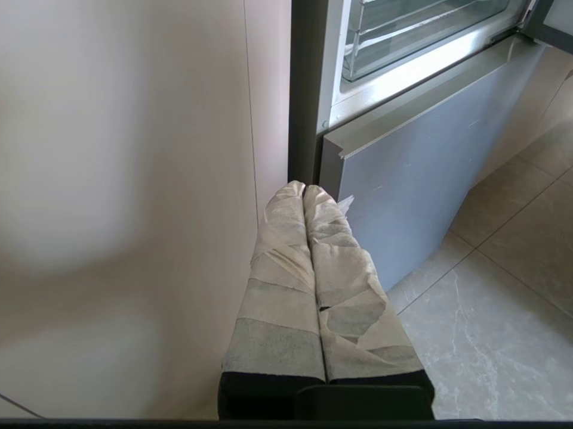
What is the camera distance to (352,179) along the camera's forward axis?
626 mm

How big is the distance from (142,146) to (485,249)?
137.5 cm

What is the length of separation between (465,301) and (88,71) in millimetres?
1318

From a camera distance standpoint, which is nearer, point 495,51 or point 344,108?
point 344,108

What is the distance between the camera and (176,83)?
0.402 metres

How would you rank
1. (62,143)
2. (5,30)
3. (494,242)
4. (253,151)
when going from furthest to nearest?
(494,242)
(253,151)
(62,143)
(5,30)

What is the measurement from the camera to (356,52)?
1.831 ft

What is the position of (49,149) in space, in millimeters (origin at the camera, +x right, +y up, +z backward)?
(-222, 61, -356)

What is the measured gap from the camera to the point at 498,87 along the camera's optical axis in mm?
806

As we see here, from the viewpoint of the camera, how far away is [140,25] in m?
0.338

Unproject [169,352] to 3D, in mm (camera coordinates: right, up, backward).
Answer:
(-232, -273, -763)

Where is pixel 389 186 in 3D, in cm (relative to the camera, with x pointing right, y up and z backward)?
(19.3, 5.3, -74.8)

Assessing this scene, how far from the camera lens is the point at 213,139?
1.616 ft

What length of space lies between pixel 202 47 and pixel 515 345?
4.239 feet

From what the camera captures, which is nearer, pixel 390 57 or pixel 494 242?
pixel 390 57

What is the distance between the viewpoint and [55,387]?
59.3 cm

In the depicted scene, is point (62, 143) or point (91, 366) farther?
point (91, 366)

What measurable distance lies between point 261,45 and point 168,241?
11.54 inches

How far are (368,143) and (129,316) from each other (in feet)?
1.509

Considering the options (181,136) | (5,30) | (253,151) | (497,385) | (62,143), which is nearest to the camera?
(5,30)

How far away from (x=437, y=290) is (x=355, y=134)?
36.29 inches

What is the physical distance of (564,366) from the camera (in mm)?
1201

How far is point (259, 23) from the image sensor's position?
1.377 feet
